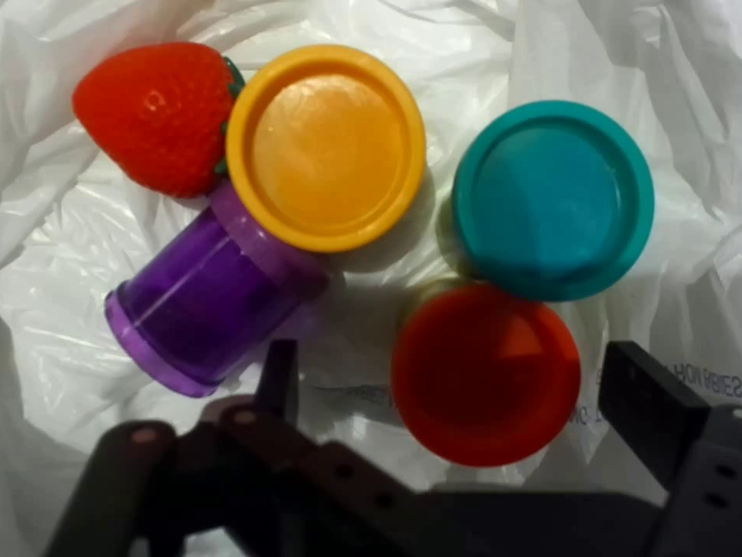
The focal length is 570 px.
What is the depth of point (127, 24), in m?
0.17
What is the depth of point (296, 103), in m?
0.15
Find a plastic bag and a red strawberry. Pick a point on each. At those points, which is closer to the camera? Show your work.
Plastic bag: pixel (4, 225), depth ≈ 19.6 cm
Red strawberry: pixel (154, 95), depth ≈ 15.8 cm
Comparison: 15.8 < 19.6
Closer to the camera: red strawberry
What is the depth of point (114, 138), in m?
0.16
